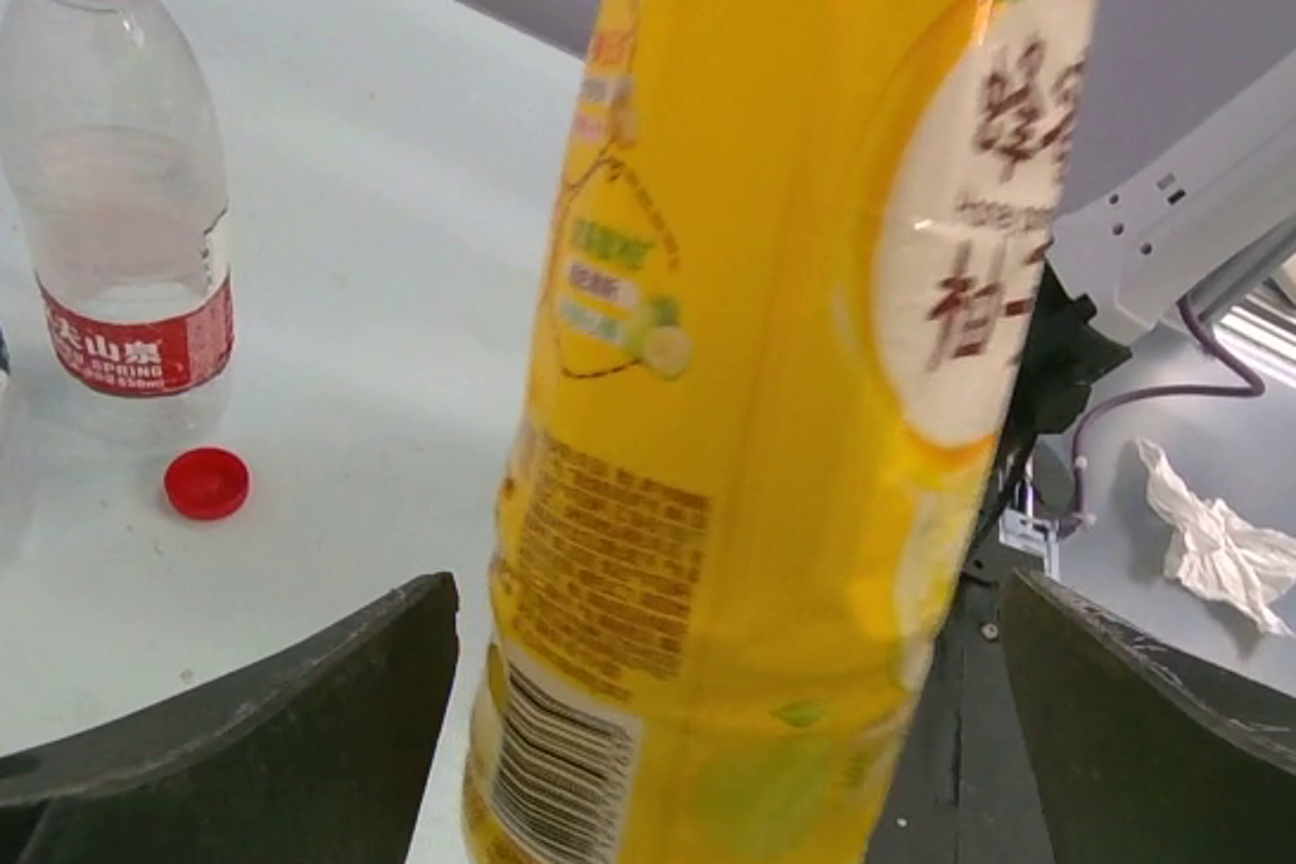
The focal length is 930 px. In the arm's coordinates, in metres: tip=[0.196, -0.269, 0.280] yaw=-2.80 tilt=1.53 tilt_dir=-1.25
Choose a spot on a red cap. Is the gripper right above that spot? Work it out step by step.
Red cap: pixel (205, 483)
Where the gripper would land: (727, 589)
Error right in the image ≈ -0.146 m
Error up in the image ≈ 0.165 m
Image right, in the arm's axes = (cos(yaw), sin(yaw)) = (cos(-2.80), sin(-2.80)) = (-0.942, -0.335)
Image up, in the arm's axes = (-sin(yaw), cos(yaw)) = (0.335, -0.942)
Move = error right * image right + error up * image up = -0.146 * (-0.942, -0.335) + 0.165 * (0.335, -0.942) = (0.193, -0.107) m
Target = tip + move = (0.196, -0.269) + (0.193, -0.107) = (0.389, -0.376) m
Distance to move = sqrt(0.193^2 + (-0.107)^2) = 0.221 m
Lined up (within 0.02 m)? 0.221 >= 0.02, so no
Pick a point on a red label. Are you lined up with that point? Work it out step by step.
Red label: pixel (131, 359)
Where the gripper would land: (727, 589)
Error right in the image ≈ -0.171 m
Error up in the image ≈ 0.175 m
Image right, in the arm's axes = (cos(yaw), sin(yaw)) = (cos(-2.80), sin(-2.80)) = (-0.942, -0.335)
Image up, in the arm's axes = (-sin(yaw), cos(yaw)) = (0.335, -0.942)
Move = error right * image right + error up * image up = -0.171 * (-0.942, -0.335) + 0.175 * (0.335, -0.942) = (0.220, -0.108) m
Target = tip + move = (0.196, -0.269) + (0.220, -0.108) = (0.416, -0.377) m
Distance to move = sqrt(0.220^2 + (-0.108)^2) = 0.245 m
Lined up (within 0.02 m)? 0.245 >= 0.02, so no
